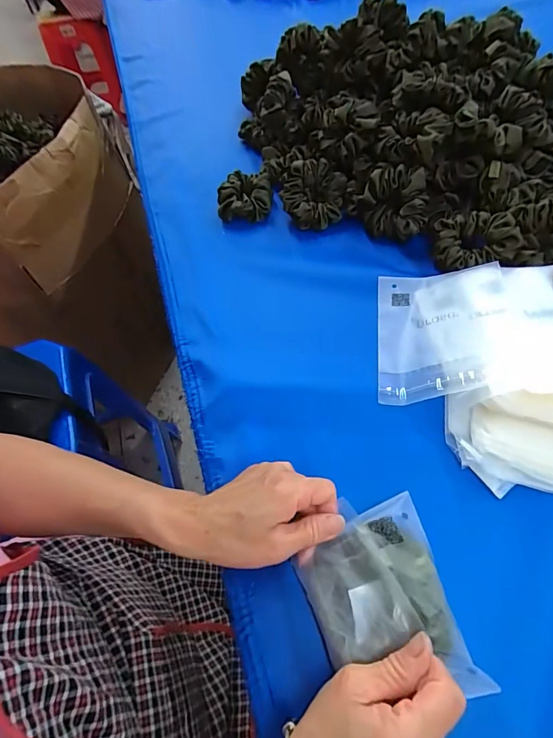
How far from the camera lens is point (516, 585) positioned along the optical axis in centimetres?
30.1

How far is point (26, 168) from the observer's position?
0.734 metres

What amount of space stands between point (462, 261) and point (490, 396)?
196mm

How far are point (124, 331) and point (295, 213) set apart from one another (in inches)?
26.49

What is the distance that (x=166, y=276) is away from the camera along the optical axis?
1.680 ft

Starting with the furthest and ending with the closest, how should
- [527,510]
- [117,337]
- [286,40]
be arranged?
[117,337] → [286,40] → [527,510]

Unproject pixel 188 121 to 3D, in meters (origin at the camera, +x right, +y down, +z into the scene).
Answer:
(-0.175, -0.499, 0.784)

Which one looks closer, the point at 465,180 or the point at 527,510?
the point at 527,510

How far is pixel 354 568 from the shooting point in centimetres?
28.7

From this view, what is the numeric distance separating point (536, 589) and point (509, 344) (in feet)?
0.669

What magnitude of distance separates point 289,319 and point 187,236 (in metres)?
0.212

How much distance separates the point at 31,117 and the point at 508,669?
1.462 meters

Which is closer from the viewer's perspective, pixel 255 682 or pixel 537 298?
pixel 255 682

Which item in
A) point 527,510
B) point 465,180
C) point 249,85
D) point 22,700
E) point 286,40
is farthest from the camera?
point 249,85

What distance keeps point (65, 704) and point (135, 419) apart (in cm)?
83.0

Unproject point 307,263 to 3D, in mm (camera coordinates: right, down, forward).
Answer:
(42, -140, 516)

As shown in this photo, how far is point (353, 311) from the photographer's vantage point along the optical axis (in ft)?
1.537

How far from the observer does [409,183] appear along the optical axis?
480mm

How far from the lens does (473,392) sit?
344 millimetres

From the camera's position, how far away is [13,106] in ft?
3.545

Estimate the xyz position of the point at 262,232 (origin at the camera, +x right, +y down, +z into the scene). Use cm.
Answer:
(-1.9, -19.7, 56.1)

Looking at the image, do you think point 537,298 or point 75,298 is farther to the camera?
point 75,298

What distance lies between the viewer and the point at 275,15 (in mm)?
1204
